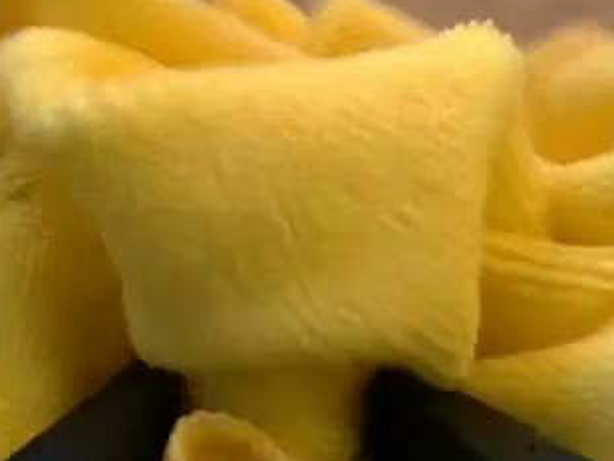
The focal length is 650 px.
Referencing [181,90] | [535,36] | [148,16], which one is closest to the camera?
[181,90]

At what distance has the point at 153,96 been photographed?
0.076 metres

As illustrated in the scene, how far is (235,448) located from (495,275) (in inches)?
1.77

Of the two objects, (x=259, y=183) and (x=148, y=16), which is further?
(x=148, y=16)

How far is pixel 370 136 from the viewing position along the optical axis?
0.081m

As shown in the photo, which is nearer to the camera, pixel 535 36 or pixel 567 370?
pixel 567 370

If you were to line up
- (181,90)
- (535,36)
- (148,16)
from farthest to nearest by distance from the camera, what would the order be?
(535,36) → (148,16) → (181,90)

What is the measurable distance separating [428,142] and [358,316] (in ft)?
0.076

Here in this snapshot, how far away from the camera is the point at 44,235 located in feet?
0.274

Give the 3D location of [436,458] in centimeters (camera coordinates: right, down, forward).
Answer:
(1.6, 2.8, 8.0)

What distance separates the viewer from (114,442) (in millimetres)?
70

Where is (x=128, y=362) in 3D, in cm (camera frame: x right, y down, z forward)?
(-2.6, 1.9, 9.2)

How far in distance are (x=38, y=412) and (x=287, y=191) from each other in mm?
46

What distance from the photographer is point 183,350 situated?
0.082 meters

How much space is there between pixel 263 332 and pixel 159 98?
3.1 cm

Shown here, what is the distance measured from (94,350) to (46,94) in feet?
0.119

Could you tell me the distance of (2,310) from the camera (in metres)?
0.084

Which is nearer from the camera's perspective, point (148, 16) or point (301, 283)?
point (301, 283)

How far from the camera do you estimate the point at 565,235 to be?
0.106 metres

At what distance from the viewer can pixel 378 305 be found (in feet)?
0.270

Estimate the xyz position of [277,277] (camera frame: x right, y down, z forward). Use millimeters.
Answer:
(-4, 6, 81)

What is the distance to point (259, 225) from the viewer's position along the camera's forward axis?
0.260 ft
